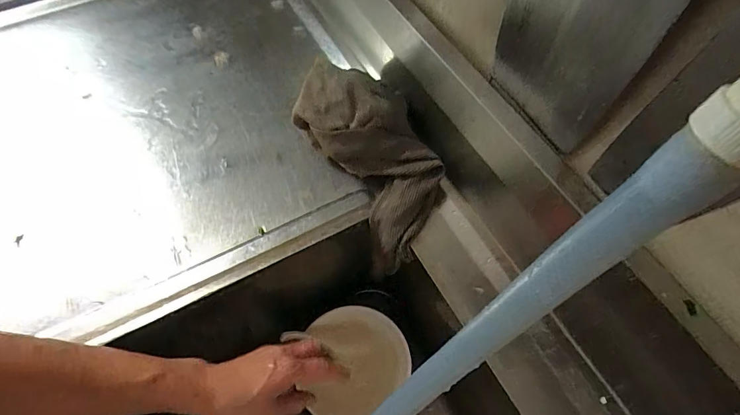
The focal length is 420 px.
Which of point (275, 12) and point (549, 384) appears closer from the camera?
point (549, 384)

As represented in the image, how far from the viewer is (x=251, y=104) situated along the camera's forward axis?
55.1 cm

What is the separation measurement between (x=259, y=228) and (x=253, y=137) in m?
0.12

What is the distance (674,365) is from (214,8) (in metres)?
0.70

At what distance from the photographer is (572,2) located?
27.4 centimetres

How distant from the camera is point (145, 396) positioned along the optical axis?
1.202ft

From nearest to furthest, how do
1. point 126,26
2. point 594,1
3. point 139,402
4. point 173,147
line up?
point 594,1 < point 139,402 < point 173,147 < point 126,26

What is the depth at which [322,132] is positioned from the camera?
0.45 m

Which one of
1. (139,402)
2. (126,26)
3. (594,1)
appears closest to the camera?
(594,1)

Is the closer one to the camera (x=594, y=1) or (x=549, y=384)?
(x=594, y=1)

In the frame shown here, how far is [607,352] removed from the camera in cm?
38.0

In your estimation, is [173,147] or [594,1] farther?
[173,147]

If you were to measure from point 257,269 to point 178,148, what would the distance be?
19.8 centimetres

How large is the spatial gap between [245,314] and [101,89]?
358 mm

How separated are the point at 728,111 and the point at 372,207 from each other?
0.36 m

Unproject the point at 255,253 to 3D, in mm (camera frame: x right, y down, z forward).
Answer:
(-121, 49, 446)

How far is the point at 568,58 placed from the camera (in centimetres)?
31.2

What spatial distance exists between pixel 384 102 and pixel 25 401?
400 millimetres

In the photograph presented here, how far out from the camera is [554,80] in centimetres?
33.5

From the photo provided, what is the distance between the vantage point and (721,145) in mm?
105

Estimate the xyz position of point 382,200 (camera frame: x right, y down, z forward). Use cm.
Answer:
(1.3, -0.7, 45.4)

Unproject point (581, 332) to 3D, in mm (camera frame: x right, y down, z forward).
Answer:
(194, 115, 387)

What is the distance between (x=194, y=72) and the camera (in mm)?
588
